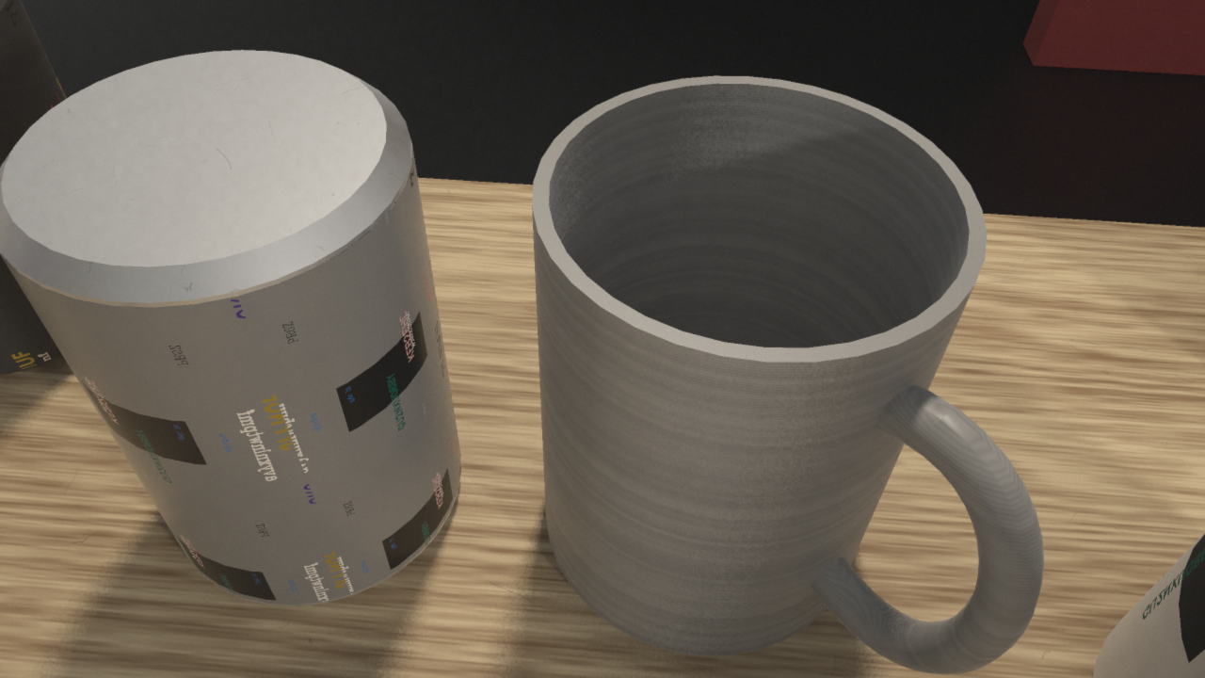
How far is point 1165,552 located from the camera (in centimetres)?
23.7

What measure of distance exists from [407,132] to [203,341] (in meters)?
0.055

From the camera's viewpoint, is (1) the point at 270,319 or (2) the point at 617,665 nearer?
(1) the point at 270,319

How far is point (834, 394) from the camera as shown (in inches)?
5.74

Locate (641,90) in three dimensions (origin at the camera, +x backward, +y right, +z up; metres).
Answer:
(-0.189, 0.008, 0.052)

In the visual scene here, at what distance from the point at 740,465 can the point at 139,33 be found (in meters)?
1.776

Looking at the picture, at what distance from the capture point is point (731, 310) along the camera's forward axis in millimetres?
241

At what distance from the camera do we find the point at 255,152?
16.3cm

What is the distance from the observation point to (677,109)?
19.5 cm

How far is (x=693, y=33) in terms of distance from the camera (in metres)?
1.656

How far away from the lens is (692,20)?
1689mm

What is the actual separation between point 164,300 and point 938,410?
4.95 inches

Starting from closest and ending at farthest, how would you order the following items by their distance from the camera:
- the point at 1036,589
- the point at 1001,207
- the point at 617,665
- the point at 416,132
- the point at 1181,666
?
the point at 1036,589, the point at 1181,666, the point at 617,665, the point at 1001,207, the point at 416,132

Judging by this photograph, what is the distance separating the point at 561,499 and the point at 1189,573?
0.127m

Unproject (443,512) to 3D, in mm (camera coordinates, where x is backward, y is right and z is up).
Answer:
(-231, -40, -44)

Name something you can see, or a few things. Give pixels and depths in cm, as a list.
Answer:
- can (248, 311): 14.8 cm

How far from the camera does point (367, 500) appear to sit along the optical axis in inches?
7.80

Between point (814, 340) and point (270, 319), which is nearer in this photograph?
point (270, 319)
